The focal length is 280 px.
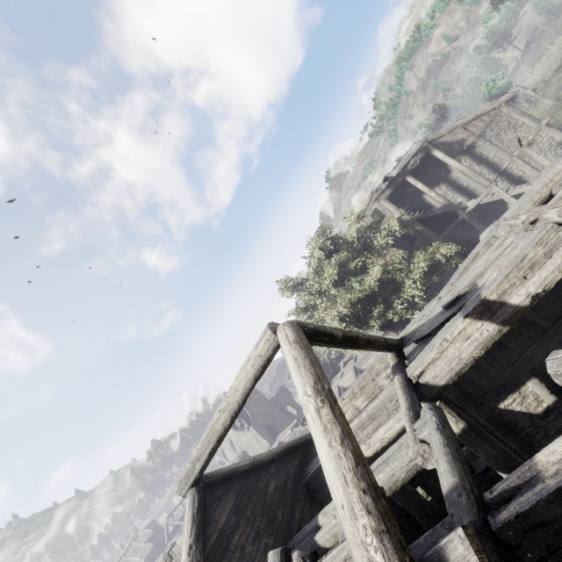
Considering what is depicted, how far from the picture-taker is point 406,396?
6156 mm

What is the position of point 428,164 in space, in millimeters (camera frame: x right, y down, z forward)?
(11328, -8961, 21641)

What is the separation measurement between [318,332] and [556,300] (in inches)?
291

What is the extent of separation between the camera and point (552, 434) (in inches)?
331

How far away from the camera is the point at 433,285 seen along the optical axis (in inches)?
840

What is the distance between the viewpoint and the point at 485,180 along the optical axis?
61.5ft

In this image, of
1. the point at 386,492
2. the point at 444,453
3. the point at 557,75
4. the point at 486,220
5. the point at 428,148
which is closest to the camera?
the point at 444,453

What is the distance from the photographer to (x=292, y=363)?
423 cm

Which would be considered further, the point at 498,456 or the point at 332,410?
the point at 498,456

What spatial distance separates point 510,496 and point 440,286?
20132 millimetres

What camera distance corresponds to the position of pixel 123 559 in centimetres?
4912

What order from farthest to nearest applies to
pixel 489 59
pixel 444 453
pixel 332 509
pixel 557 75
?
1. pixel 489 59
2. pixel 557 75
3. pixel 332 509
4. pixel 444 453

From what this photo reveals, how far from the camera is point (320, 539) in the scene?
5.54 metres

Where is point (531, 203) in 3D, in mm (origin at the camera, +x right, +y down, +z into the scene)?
(6552, -2031, 7344)

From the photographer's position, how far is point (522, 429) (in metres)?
8.62

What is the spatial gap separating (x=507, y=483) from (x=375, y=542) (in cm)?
178

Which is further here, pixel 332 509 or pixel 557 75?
pixel 557 75

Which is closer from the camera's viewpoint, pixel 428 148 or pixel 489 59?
pixel 428 148

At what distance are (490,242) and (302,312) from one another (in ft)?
36.7

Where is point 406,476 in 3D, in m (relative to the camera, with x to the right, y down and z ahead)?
(2.16, 3.37, 4.84)

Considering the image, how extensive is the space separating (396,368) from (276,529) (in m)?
4.89

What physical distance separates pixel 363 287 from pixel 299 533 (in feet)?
36.9

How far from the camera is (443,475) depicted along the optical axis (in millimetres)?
3752
